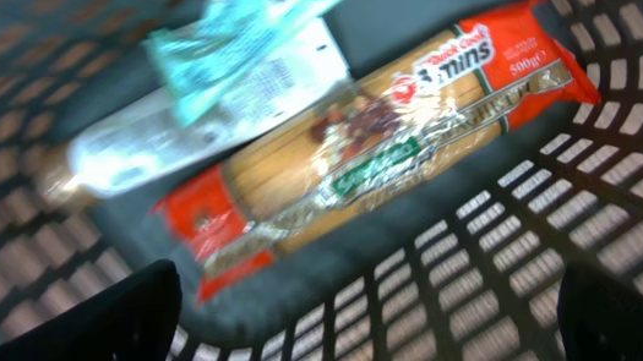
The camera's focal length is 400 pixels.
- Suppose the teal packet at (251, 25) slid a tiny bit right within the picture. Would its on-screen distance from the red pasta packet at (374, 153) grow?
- no
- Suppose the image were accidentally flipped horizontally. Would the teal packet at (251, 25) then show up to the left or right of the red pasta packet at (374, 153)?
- right
